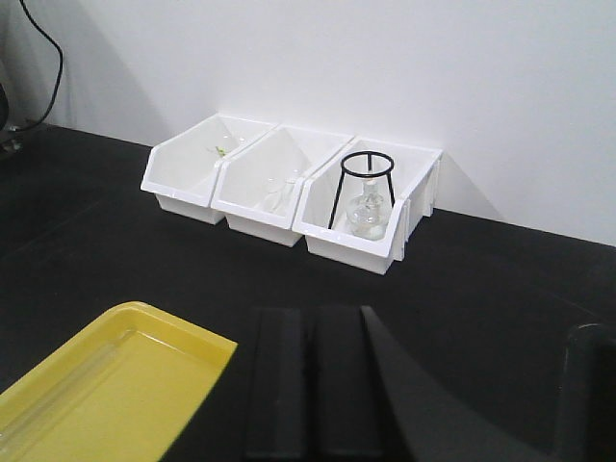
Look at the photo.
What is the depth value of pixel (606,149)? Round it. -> 66 cm
